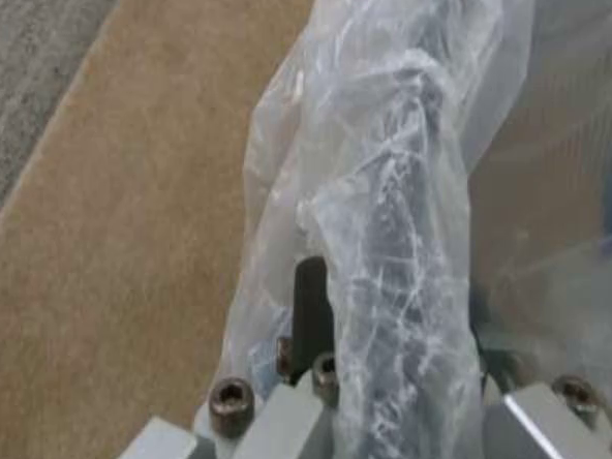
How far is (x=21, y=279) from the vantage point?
43.0cm

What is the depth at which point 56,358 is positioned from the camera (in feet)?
1.354

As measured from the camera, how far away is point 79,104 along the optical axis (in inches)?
19.61

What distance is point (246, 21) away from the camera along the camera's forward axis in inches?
22.39

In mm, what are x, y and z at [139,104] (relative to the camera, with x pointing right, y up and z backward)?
(-165, 93, -509)

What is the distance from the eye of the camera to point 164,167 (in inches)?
19.27

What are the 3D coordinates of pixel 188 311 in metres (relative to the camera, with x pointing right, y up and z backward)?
(-0.102, -0.054, -0.444)

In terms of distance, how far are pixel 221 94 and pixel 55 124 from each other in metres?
0.160

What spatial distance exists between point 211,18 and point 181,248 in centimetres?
21.3

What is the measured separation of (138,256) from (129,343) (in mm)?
61

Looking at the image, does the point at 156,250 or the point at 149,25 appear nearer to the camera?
the point at 156,250

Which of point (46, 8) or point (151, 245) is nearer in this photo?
point (151, 245)

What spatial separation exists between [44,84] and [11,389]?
0.230m

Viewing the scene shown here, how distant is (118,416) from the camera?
0.405 meters

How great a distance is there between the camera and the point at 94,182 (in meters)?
0.472

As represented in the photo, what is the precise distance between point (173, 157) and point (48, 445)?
0.715ft

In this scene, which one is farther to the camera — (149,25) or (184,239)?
(149,25)

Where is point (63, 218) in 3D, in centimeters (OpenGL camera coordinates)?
(-21.6, 0.7, -45.6)

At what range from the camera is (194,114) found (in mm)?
515

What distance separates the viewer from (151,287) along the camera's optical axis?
446mm

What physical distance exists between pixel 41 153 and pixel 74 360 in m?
0.156
